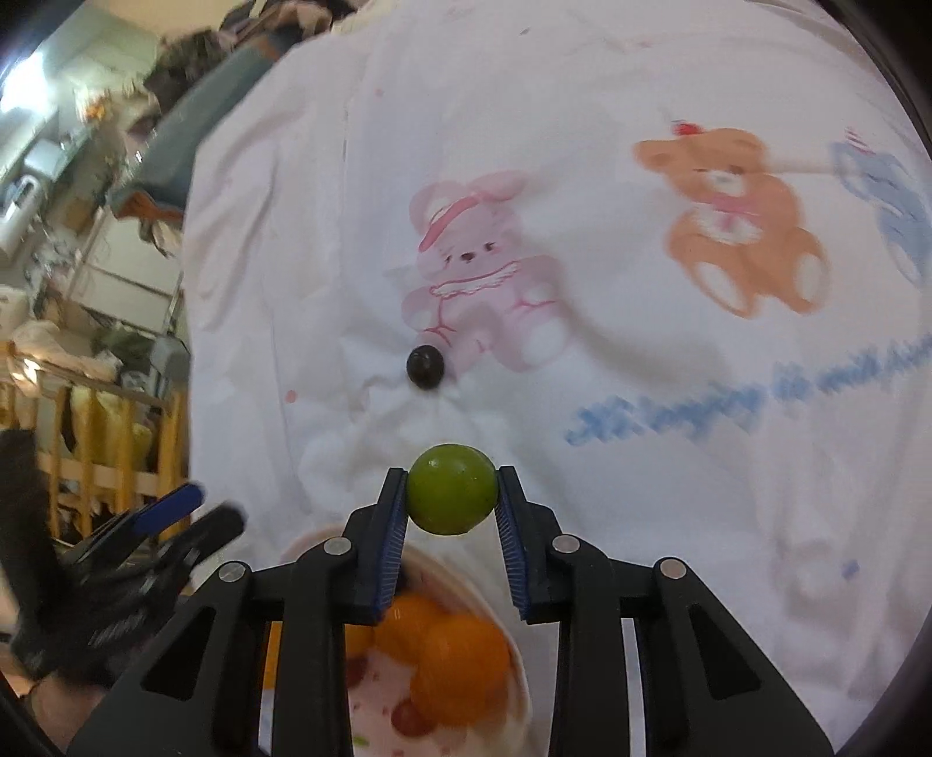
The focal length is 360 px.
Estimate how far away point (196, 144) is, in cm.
30.7
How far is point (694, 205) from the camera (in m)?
0.144
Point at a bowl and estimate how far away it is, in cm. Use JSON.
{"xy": [513, 658], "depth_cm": 13.1}
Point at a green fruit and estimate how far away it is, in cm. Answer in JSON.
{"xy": [452, 488], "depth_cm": 10.7}
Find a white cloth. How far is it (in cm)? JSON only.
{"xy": [670, 495], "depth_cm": 13.2}
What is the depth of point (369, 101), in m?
0.253
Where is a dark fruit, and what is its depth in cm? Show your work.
Pixel: (426, 365)
Edge pixels: (425, 345), (425, 391)
Apparent size = 391 − 345 = 46 px
Actual size ≈ 2.7 cm
Distance from the camera = focal length × actual size ÷ apparent size = 360 × 2.7 ÷ 46 = 21.1 cm
